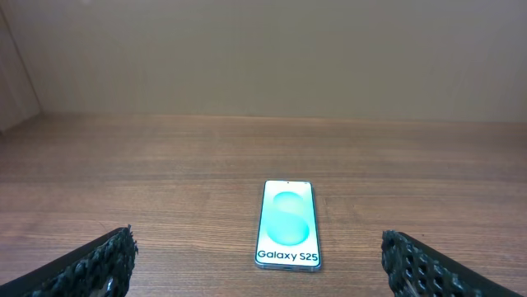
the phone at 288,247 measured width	6.9 cm
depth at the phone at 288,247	29.5 cm
